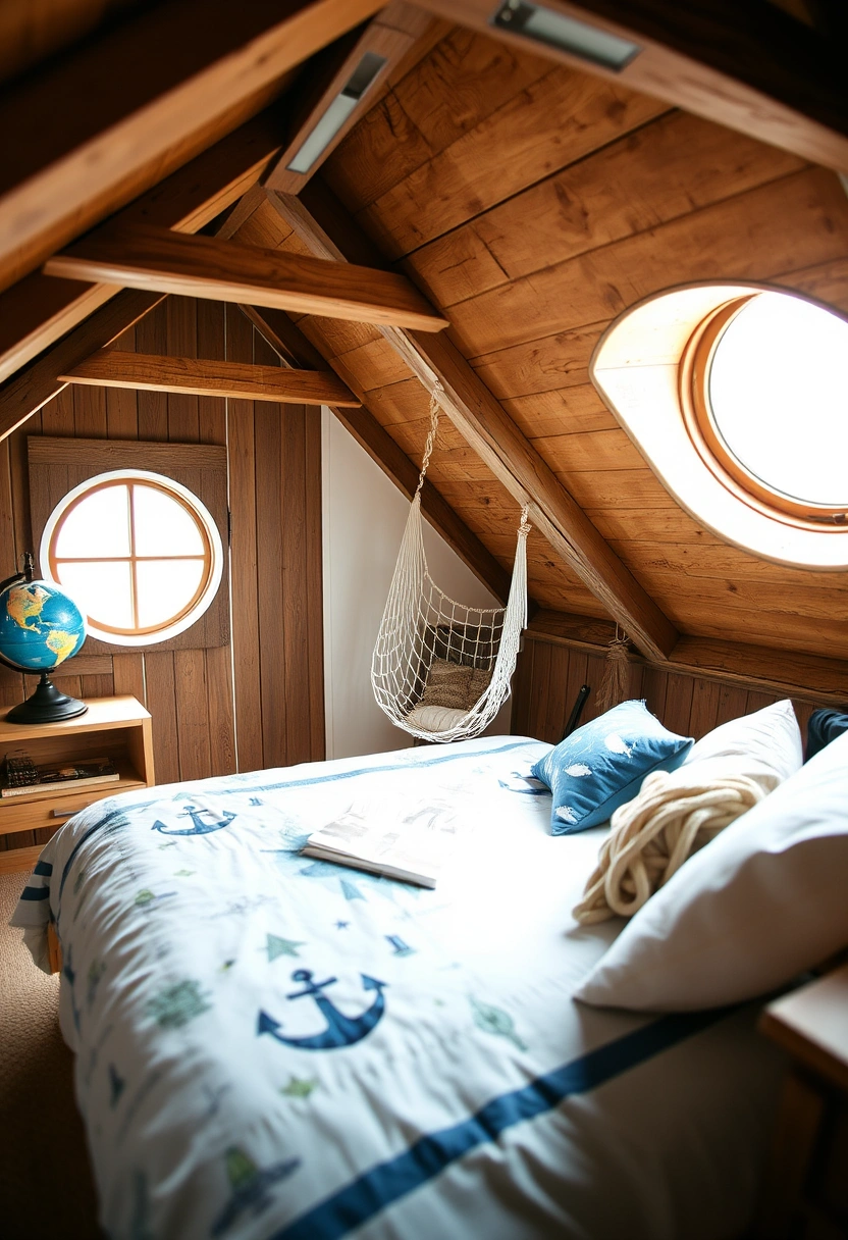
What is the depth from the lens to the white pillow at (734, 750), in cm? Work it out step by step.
Opposite edges: (681, 768), (797, 722)
Real span parallel to the image plane ≈ 27.2 cm
Span in the image = √((797 - 681)² + (768 - 722)²) = 125 px
Focal length ≈ 740 px
Distance from the camera = focal length × real span / span in the image = 740 × 27.2 / 125 = 161.0 cm
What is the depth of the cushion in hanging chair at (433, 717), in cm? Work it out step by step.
Opposite edges: (407, 715), (461, 721)
Real span parallel to the image plane ≈ 22.4 cm
Span in the image = √((461 - 407)² + (721 - 715)²) = 54 px
Distance from the camera = focal length × real span / span in the image = 740 × 22.4 / 54 = 307.0 cm
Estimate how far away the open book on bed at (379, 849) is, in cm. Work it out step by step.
Opposite edges: (309, 837), (441, 873)
Real span parallel to the image plane ≈ 30.8 cm
Span in the image = √((441 - 309)² + (873 - 837)²) = 137 px
Distance from the camera = focal length × real span / span in the image = 740 × 30.8 / 137 = 166.4 cm
